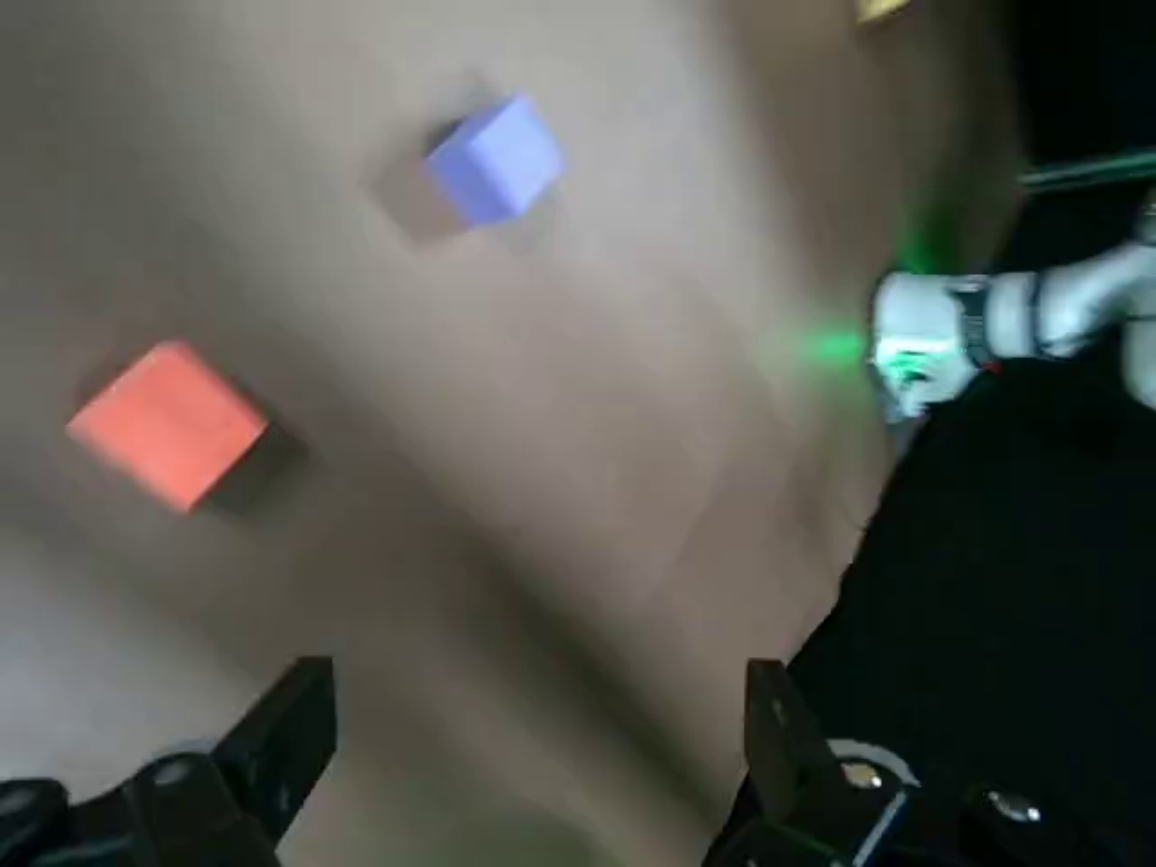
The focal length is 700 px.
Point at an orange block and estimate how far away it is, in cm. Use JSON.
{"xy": [168, 421], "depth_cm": 35.5}
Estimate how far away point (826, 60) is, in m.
0.860
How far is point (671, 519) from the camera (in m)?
0.725
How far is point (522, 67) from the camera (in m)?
0.557
